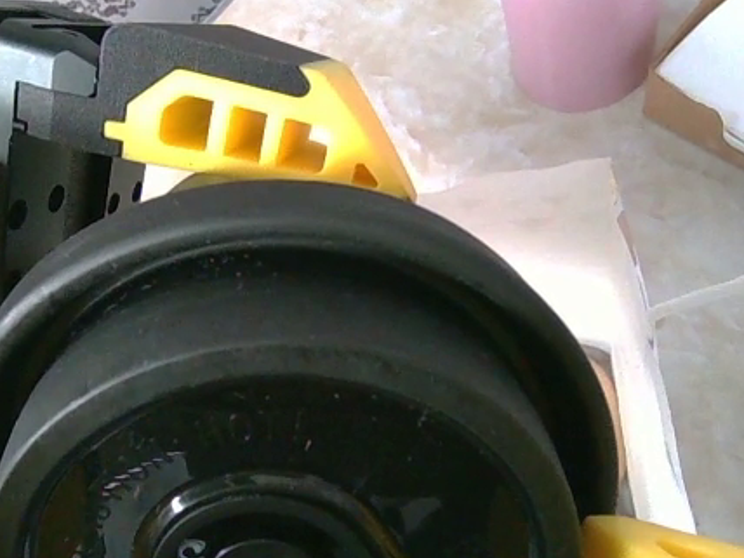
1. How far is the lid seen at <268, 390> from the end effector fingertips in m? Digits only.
0.035
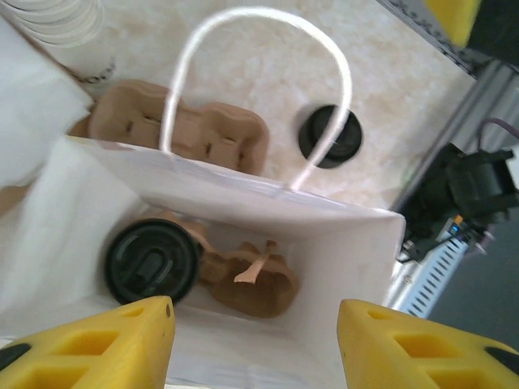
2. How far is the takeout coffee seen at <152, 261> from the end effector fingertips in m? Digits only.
0.222
